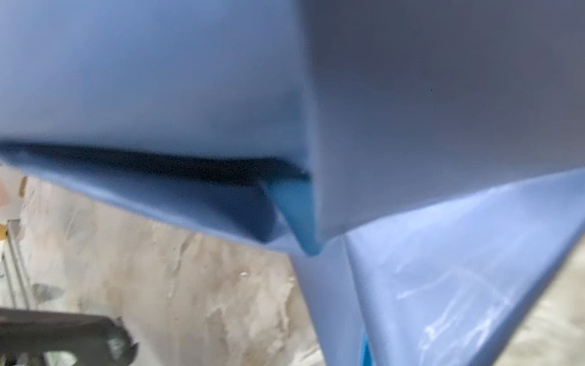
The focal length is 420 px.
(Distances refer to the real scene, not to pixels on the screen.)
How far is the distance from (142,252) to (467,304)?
0.204 metres

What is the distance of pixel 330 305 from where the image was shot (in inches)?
4.85

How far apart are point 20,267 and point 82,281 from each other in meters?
0.255

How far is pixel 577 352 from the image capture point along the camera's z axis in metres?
0.066

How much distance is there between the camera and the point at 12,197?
65.3 centimetres

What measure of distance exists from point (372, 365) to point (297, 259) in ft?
0.137

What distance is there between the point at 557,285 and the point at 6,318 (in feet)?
0.493

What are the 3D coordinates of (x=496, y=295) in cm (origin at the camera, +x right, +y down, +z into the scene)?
(4.3, 2.2, 8.0)

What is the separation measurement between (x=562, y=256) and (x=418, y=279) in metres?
0.035

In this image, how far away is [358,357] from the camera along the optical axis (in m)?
0.111

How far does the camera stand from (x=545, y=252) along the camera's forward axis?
2.88 inches

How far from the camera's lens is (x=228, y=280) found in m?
0.176

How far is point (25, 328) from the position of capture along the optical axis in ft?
0.465

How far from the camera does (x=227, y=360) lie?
6.66 inches

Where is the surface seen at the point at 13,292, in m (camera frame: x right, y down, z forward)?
(-0.300, 0.118, 0.571)

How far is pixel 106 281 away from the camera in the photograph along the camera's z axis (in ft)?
0.986

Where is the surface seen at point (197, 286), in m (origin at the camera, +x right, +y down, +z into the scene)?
(-0.038, 0.042, 0.197)
